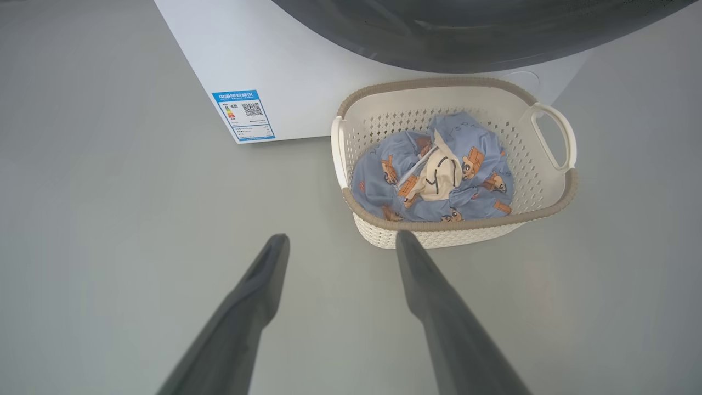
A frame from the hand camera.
* **camera-to-basket at <454, 225> distance:** 28.9 cm
* **depth reading for the white washing machine at <306, 66>:** 36.2 cm
* **farther item, the point at <596, 146> vs the point at <551, 247>:** the point at <596, 146>
* **nearer to lens (the point at <612, 180> / the point at <102, 377>):** the point at <102, 377>
* **the white washing machine at <306, 66> → the basket at <454, 225> length:** 27.8 cm
